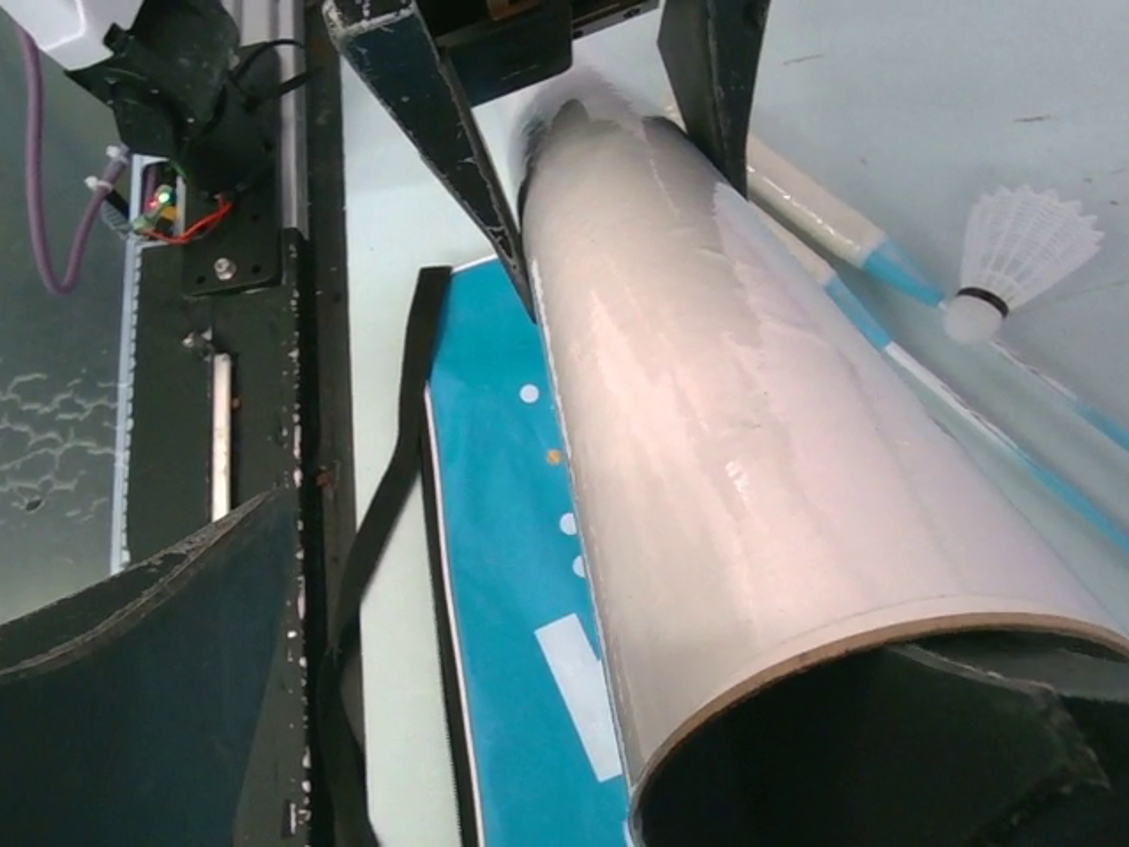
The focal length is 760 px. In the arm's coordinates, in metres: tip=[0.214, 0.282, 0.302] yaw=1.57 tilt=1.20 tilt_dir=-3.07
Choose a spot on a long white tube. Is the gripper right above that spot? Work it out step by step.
Long white tube: at (801, 530)
Going straight down, the gripper lands at: (578, 606)
Gap right in the image ≈ 0.047 m
Gap up in the image ≈ -0.013 m (measured parallel to the ground, though from here the point appears above the landing spot)
Image right, in the arm's axes = (cos(yaw), sin(yaw)) = (cos(1.57), sin(1.57)) = (0.001, 1.000)
Image up, in the arm's axes = (-sin(yaw), cos(yaw)) = (-1.000, 0.001)
Move = gap right · image right + gap up · image up = 0.047 · (0.001, 1.000) + (-0.013) · (-1.000, 0.001) = (0.013, 0.047) m
Goal = tip + move = (0.214, 0.282) + (0.013, 0.047) = (0.227, 0.329) m
Distance to move = √(0.013² + 0.047²) = 0.049 m
Lined up (within 0.02 m)? 0.049 ≥ 0.02, so no
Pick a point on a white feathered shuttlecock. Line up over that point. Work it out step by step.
White feathered shuttlecock: at (1029, 233)
Going straight down, the gripper lands at: (578, 606)
Gap right in the image ≈ 0.237 m
Gap up in the image ≈ 0.178 m
Image right, in the arm's axes = (cos(yaw), sin(yaw)) = (cos(1.57), sin(1.57)) = (0.001, 1.000)
Image up, in the arm's axes = (-sin(yaw), cos(yaw)) = (-1.000, 0.001)
Move = gap right · image right + gap up · image up = 0.237 · (0.001, 1.000) + 0.178 · (-1.000, 0.001) = (-0.178, 0.237) m
Goal = tip + move = (0.214, 0.282) + (-0.178, 0.237) = (0.036, 0.519) m
Distance to move = √((-0.178)² + 0.237²) = 0.296 m
Lined up before the move (within 0.02 m)? 0.296 ≥ 0.02, so no
